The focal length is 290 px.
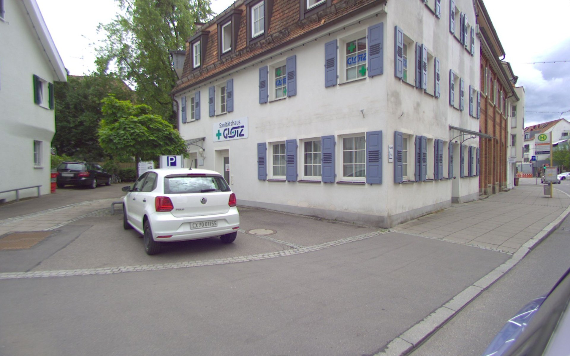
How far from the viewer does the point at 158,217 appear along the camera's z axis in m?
4.81

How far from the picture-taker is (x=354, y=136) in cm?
834

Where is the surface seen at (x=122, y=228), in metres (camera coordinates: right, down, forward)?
(-3.77, 1.25, 7.01)

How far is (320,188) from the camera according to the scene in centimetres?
905

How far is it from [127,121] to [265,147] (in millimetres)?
4500

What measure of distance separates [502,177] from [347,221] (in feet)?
68.2

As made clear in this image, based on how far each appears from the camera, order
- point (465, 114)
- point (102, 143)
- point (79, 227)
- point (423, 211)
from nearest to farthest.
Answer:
point (79, 227) < point (102, 143) < point (423, 211) < point (465, 114)

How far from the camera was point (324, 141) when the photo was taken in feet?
28.7

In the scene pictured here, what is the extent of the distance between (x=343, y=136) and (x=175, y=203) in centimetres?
539

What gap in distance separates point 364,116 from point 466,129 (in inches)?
296

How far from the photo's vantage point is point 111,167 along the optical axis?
2236 centimetres

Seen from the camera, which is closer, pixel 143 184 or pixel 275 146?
pixel 143 184

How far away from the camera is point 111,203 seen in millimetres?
8800

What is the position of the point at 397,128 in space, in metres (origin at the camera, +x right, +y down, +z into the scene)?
(3.09, -1.18, 7.85)

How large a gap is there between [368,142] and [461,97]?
7.03 metres

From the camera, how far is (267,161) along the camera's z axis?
10.8m

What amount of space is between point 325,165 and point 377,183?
167cm

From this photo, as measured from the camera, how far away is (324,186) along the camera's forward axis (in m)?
8.93

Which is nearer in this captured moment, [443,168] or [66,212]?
[66,212]

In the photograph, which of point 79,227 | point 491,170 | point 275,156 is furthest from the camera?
point 491,170

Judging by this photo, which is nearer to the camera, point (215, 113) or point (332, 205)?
point (332, 205)

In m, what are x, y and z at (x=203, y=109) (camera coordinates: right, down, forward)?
(-3.64, -2.95, 13.79)

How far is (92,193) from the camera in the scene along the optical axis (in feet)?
47.8
